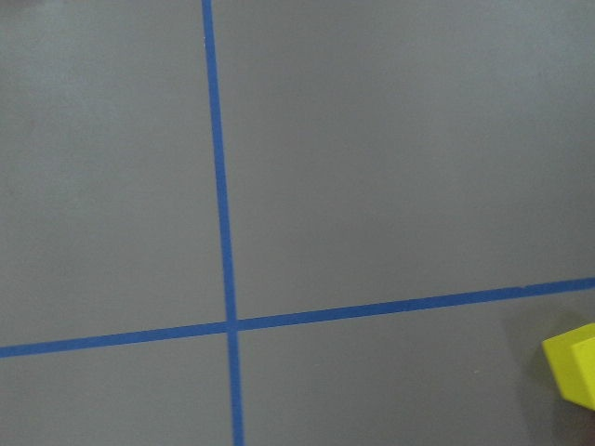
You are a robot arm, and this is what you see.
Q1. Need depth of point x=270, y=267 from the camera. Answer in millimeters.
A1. 408 mm

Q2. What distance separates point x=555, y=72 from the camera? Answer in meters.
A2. 0.419 m

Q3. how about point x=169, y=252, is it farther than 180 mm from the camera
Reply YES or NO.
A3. YES

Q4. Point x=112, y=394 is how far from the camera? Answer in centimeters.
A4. 39.9 cm

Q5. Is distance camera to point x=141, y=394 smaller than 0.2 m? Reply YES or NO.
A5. NO

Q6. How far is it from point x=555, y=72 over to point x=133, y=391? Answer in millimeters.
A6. 506 mm

